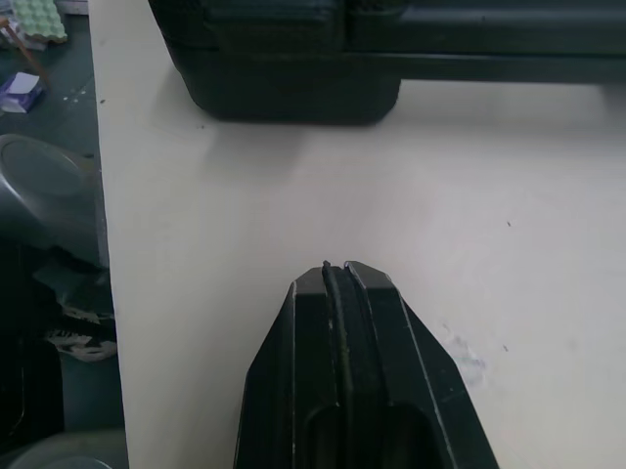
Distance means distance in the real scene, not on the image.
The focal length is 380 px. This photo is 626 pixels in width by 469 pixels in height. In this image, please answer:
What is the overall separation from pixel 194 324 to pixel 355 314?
0.05m

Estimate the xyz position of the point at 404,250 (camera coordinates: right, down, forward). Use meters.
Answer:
(0.027, 0.004, 0.112)

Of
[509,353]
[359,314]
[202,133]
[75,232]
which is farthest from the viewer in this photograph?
[75,232]

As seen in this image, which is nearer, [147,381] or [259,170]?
[147,381]

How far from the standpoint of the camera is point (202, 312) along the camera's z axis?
101 millimetres

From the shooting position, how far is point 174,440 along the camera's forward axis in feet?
0.28

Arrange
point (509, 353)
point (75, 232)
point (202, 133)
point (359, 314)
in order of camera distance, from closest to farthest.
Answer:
point (359, 314) < point (509, 353) < point (202, 133) < point (75, 232)

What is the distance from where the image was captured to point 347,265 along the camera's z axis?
8.6 cm

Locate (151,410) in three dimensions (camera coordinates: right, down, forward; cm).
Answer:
(-3.7, 4.0, 8.7)

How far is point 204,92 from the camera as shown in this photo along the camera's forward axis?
4.62 inches

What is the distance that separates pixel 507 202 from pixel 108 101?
143mm

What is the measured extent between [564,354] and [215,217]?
10.3cm

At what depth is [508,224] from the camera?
0.373 ft

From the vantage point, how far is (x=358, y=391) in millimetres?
58

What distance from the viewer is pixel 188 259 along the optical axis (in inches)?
4.25

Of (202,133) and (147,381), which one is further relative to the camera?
(202,133)

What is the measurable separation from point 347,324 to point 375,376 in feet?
0.03

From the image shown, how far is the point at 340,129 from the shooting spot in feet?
0.43

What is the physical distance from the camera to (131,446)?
0.271ft

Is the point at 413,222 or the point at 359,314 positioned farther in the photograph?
the point at 413,222

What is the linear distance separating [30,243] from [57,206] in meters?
0.03

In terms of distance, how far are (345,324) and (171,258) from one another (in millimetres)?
61

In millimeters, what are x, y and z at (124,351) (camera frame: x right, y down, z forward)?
(-47, 29, 96)
